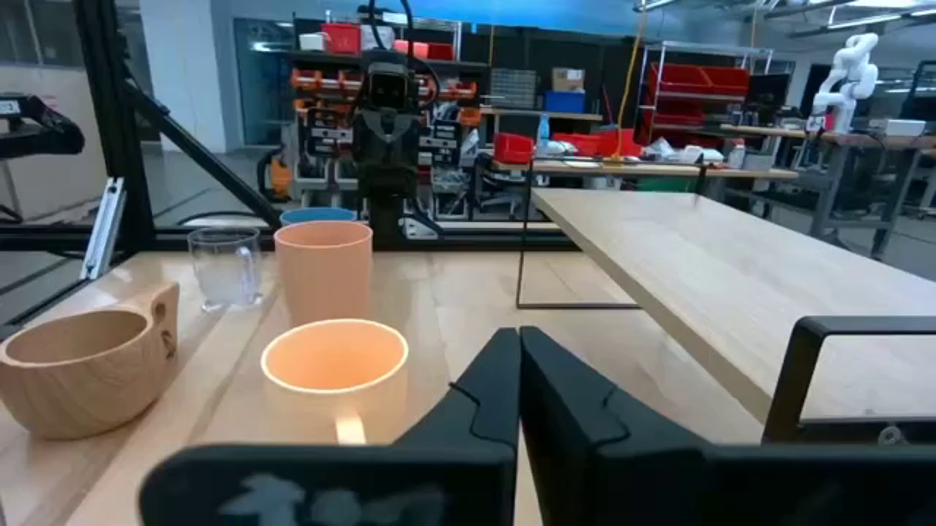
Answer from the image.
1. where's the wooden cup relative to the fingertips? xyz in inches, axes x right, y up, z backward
[-10.4, -2.0, -7.9]
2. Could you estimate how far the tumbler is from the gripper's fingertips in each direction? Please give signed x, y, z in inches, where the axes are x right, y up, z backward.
[-4.7, 0.6, -9.6]
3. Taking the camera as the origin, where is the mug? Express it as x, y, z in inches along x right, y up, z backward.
[-3.6, -2.9, -12.7]
